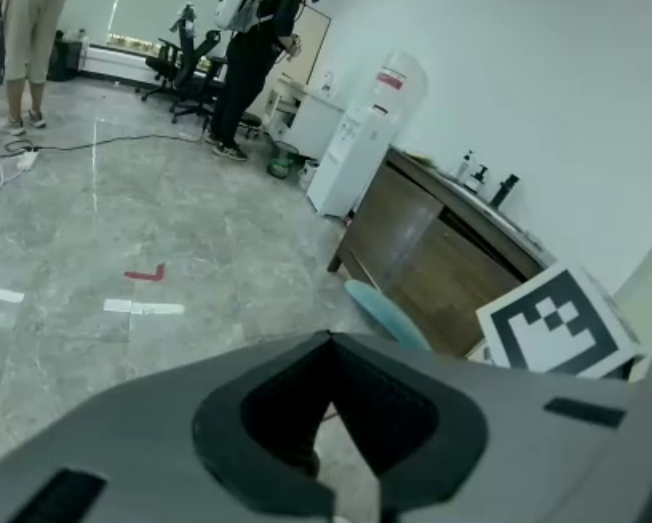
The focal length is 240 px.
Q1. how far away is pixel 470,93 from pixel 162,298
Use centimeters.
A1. 185.6 cm

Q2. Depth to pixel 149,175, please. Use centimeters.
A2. 127.3 cm

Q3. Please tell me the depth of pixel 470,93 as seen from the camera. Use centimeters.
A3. 105.2 cm

